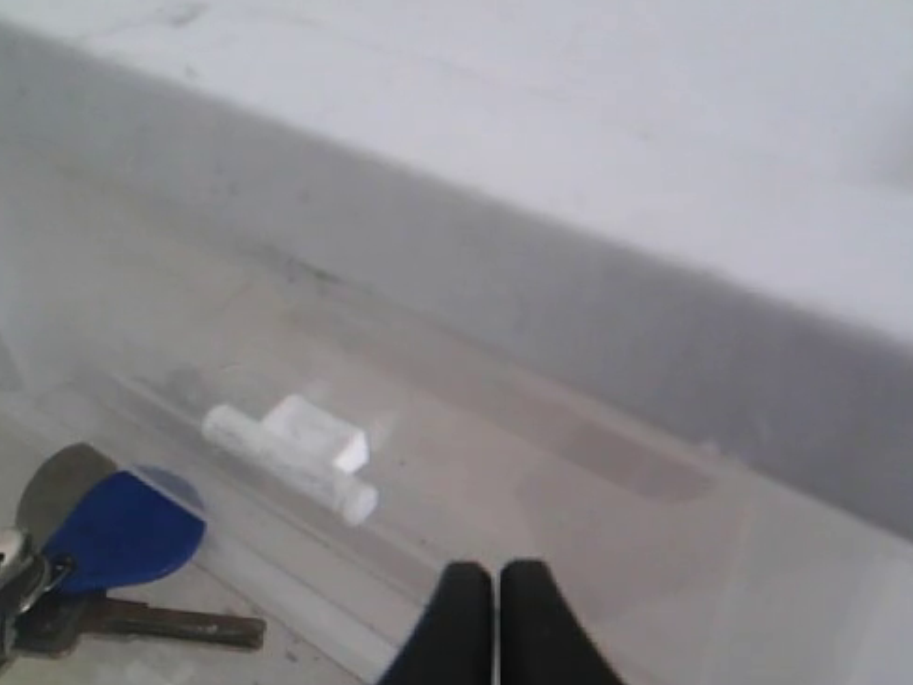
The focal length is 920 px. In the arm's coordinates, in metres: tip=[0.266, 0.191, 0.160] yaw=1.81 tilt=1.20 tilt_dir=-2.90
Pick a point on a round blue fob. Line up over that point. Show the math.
Round blue fob: at (122, 529)
Going straight down, the gripper lands: below the image
Gap right in the image ≈ -0.144 m
Gap up in the image ≈ 0.158 m
Image right, in the arm's axes = (cos(yaw), sin(yaw)) = (cos(1.81), sin(1.81)) = (-0.237, 0.972)
Image up, in the arm's axes = (-sin(yaw), cos(yaw)) = (-0.972, -0.237)
Move = gap right × image right + gap up × image up = -0.144 × (-0.237, 0.972) + 0.158 × (-0.972, -0.237) = (-0.119, -0.177) m
Target = tip + move = (0.266, 0.191) + (-0.119, -0.177) = (0.147, 0.014) m
Length of the move = √((-0.119)² + (-0.177)²) = 0.213 m
Lined up before moving (within 0.02 m)? 0.213 ≥ 0.02, so no
